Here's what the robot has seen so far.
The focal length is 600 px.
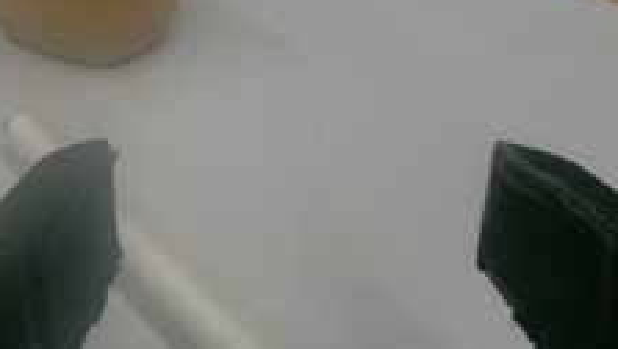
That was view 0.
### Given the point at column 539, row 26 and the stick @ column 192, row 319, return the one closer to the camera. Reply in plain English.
For the point at column 539, row 26 versus the stick @ column 192, row 319, closer to the camera is the stick @ column 192, row 319.

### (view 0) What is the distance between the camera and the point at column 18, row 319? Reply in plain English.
Looking through the camera, the point at column 18, row 319 is about 2.5 inches away.

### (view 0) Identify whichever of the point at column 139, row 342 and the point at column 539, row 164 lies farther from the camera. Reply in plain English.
Ranking the point at column 139, row 342 and the point at column 539, row 164 by depth, the farther comes out as the point at column 139, row 342.

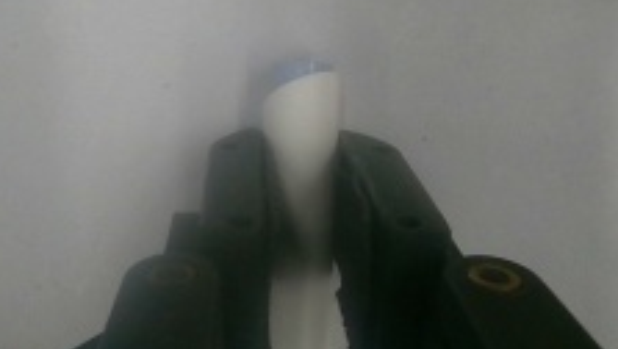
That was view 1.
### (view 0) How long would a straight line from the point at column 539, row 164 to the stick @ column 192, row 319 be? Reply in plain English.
The vector from the point at column 539, row 164 to the stick @ column 192, row 319 has a length of 4.0 inches.

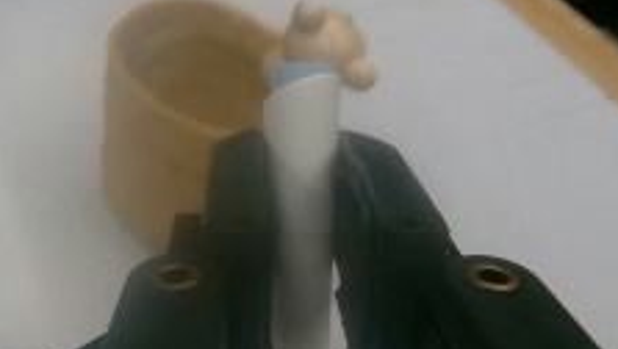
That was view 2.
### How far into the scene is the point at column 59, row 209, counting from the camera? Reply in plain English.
The point at column 59, row 209 has a depth from the camera of 9.3 inches.

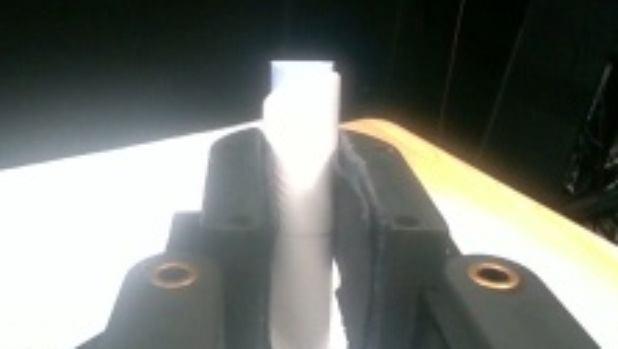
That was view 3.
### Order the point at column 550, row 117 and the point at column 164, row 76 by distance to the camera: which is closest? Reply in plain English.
Comparing the point at column 550, row 117 with the point at column 164, row 76, the nearer to the camera is the point at column 164, row 76.

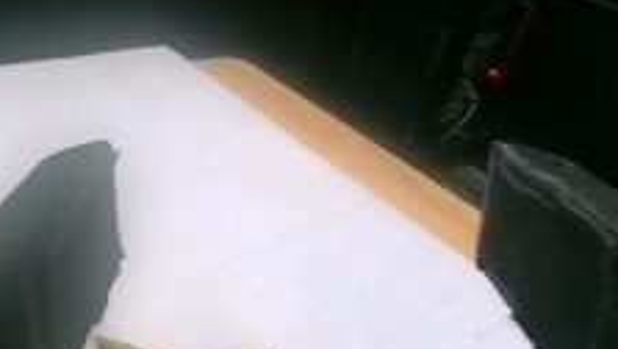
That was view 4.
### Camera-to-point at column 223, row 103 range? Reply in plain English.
Relative to the camera, the point at column 223, row 103 sits at a depth of 20.1 inches.

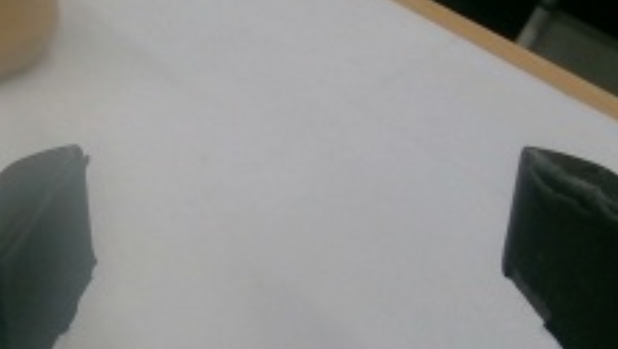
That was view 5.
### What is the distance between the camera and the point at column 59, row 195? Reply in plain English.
The depth at the point at column 59, row 195 is 3.2 inches.

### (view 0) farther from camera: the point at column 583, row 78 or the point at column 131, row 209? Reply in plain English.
When the point at column 583, row 78 and the point at column 131, row 209 are compared by camera distance, the farther is the point at column 583, row 78.

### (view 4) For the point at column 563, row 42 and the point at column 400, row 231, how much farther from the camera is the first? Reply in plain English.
The depth of the point at column 563, row 42 minus the depth of the point at column 400, row 231 comes out to 52.7 inches.

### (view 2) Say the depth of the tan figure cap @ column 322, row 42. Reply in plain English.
The estimated depth of the tan figure cap @ column 322, row 42 from the camera is 7.5 inches.

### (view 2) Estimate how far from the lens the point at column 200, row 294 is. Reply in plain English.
The point at column 200, row 294 has a depth from the camera of 2.6 inches.

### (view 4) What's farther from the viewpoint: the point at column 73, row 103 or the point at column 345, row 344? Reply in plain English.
Of the point at column 73, row 103 and the point at column 345, row 344, the one farther from the camera is the point at column 73, row 103.

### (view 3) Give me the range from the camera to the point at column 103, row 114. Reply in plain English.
The z-distance from the camera to the point at column 103, row 114 is 37.0 inches.

